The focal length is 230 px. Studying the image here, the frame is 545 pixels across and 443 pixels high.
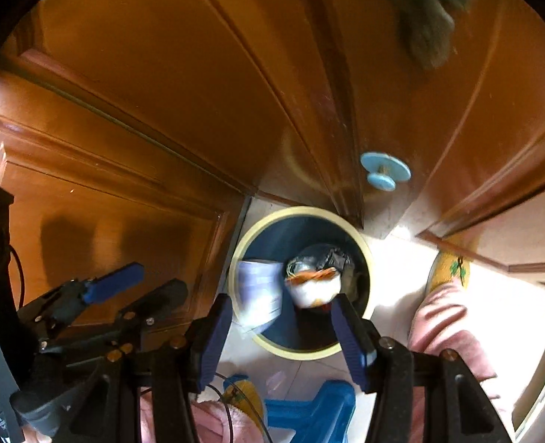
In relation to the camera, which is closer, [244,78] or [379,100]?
[379,100]

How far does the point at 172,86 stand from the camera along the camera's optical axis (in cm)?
13.2

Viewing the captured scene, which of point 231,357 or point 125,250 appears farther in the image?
point 231,357

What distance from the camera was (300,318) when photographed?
1.552ft

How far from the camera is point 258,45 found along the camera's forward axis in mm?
74

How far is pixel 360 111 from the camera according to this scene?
3.63 inches

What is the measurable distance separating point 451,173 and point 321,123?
87 millimetres

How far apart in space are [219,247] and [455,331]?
0.530 m

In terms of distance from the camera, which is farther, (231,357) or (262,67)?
(231,357)

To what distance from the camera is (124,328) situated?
0.301ft

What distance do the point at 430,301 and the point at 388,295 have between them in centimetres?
11.7

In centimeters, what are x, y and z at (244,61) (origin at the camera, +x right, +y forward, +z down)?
(-1.4, 8.9, -7.7)

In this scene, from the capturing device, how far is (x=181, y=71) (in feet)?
0.359

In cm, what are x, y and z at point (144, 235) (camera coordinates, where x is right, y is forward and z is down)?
(-21.9, 34.4, 2.0)

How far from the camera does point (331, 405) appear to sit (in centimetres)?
36.5

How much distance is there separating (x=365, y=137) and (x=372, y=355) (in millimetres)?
107

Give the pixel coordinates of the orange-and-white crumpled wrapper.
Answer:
(314, 286)

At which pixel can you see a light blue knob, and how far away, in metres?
(385, 171), 0.130 metres

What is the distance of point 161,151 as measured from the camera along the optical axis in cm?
33.1
